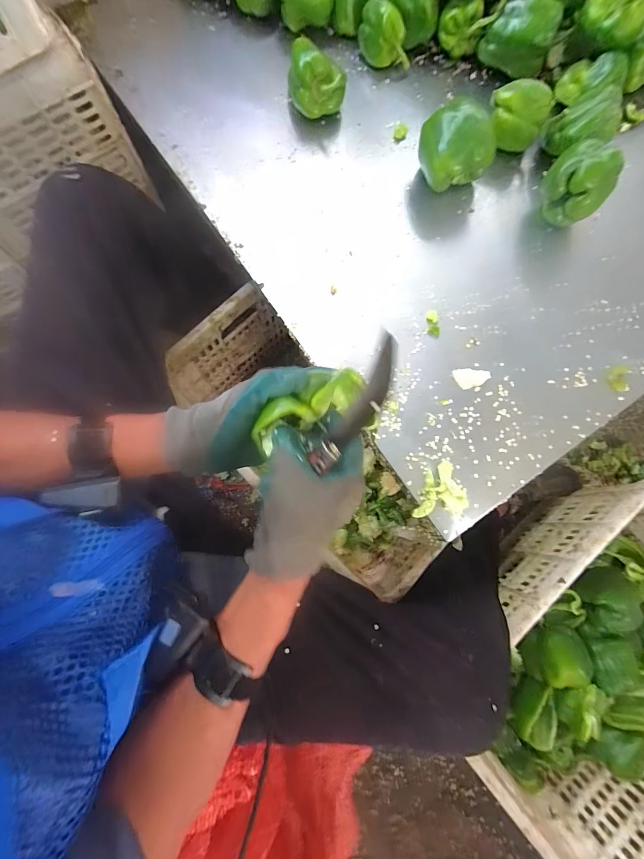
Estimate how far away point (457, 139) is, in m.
0.479
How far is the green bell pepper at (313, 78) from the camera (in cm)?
57.4
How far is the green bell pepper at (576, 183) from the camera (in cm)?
51.2
